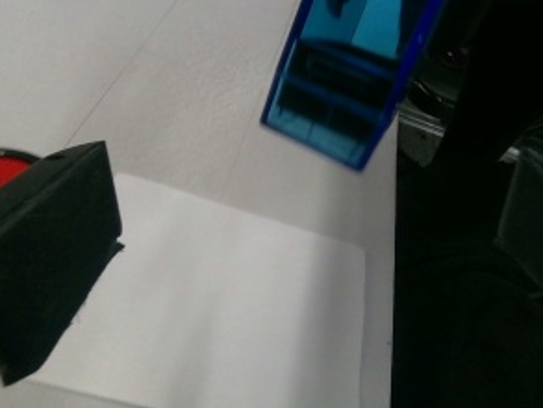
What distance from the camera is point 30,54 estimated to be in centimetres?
25.8

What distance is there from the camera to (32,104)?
0.237 metres

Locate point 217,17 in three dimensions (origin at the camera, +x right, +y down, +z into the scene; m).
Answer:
(-0.044, -0.154, 0.330)

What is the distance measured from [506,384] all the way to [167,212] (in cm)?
20.1

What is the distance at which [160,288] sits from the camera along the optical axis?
0.639 feet

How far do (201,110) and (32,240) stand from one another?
8.37 inches

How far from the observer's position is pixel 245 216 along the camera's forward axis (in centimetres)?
22.9

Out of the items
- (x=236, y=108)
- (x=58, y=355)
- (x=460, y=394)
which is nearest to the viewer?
(x=58, y=355)

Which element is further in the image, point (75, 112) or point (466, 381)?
point (75, 112)

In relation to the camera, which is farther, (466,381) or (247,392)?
(466,381)

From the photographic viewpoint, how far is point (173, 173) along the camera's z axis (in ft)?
0.766

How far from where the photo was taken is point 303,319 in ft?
0.665

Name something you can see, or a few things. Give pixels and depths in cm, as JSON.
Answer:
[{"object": "paper", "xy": [234, 308], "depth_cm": 19.7}]

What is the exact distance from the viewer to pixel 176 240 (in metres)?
0.211

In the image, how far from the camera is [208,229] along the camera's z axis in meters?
0.219

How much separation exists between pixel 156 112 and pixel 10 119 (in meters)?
0.080

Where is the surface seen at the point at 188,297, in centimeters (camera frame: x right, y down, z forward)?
(-4.0, 4.5, 19.5)

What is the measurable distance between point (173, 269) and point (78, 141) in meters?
0.096
